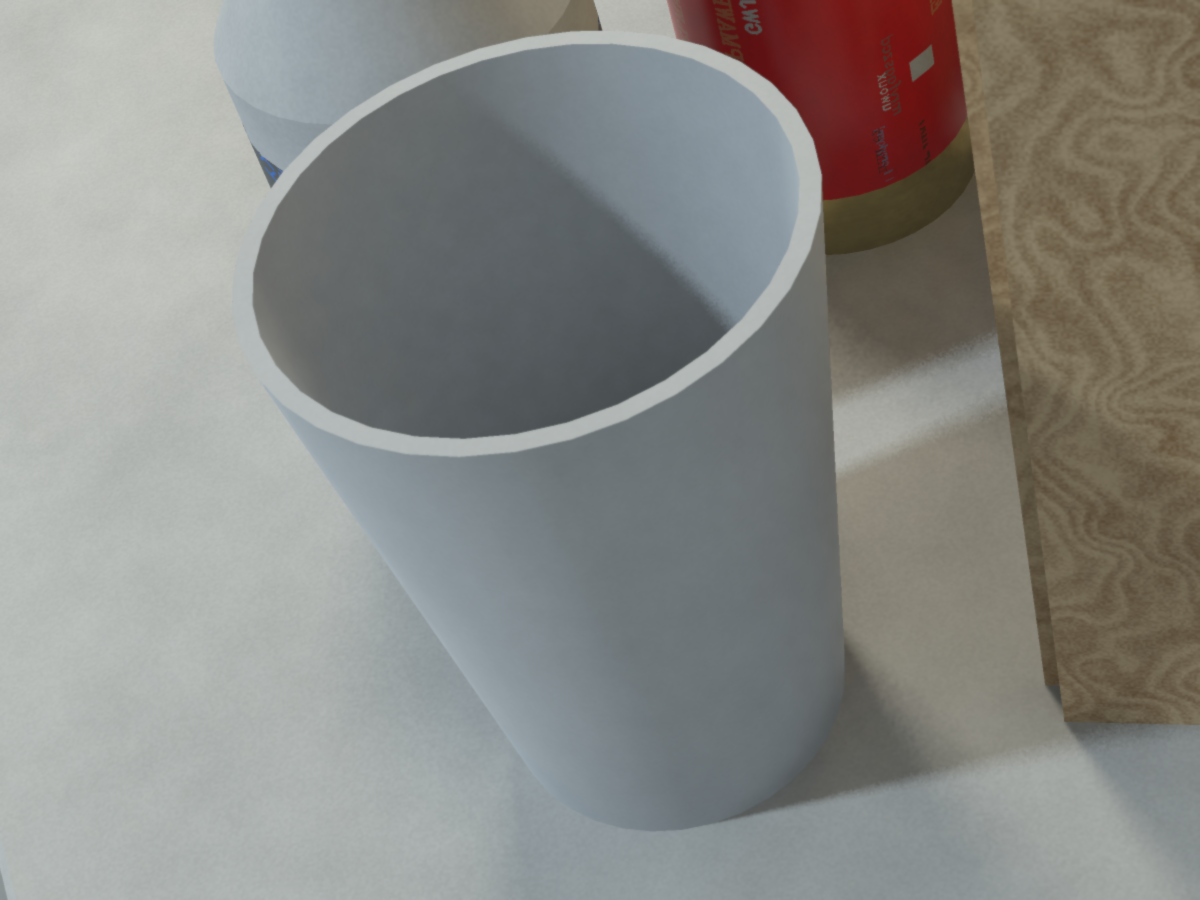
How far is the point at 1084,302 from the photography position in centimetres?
29.9

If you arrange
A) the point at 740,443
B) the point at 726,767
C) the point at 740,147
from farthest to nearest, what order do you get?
the point at 726,767
the point at 740,147
the point at 740,443

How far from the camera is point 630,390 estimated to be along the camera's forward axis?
38.5 cm

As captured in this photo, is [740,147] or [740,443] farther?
[740,147]

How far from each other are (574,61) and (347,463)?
3.05 inches

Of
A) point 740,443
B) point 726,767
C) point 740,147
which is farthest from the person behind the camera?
point 726,767

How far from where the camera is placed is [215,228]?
1.661ft

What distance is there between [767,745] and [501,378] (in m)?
0.07

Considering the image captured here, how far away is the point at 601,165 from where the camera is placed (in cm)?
35.4

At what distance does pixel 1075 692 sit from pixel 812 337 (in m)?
0.09

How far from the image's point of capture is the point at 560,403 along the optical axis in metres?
0.39

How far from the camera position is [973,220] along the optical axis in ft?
1.49

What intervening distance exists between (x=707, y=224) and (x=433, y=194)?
43 mm

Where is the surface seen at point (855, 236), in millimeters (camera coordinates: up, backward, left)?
(42, -453, -51)

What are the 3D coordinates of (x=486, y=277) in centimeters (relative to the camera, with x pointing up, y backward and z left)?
(2.8, -36.5, 1.8)

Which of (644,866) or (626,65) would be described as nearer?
(626,65)

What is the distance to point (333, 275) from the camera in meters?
0.34

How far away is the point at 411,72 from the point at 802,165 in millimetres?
77

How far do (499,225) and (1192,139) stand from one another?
12.2 centimetres

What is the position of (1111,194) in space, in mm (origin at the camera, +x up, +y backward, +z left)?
(32, -284, -64)

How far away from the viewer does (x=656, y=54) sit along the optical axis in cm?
33.5

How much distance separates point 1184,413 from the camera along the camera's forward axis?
1.024ft

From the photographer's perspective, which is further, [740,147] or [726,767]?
[726,767]
